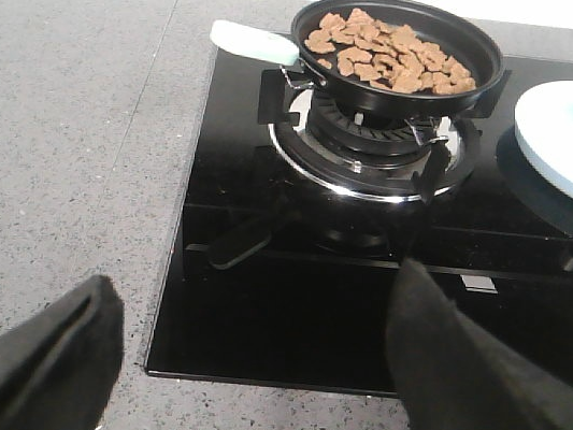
**Question:** Please give distance of the spot at pixel 300,17 from the spot at pixel 401,122. Use centimetres.
**Answer:** Approximately 12.0 centimeters.

**Question:** How far back from the lens is the spot at pixel 300,17? Use centimetres.
**Answer:** Approximately 43.2 centimeters.

**Question:** Farther one, the spot at pixel 401,122 or the spot at pixel 211,22?
**Answer:** The spot at pixel 211,22.

**Question:** In terms of distance from the camera, by what margin does the spot at pixel 553,287 exceed the spot at pixel 417,358? Use centimetres.
**Answer:** Approximately 26.9 centimeters.

**Question:** closer to camera: the spot at pixel 550,278 or the spot at pixel 342,37?
**Answer:** The spot at pixel 550,278.

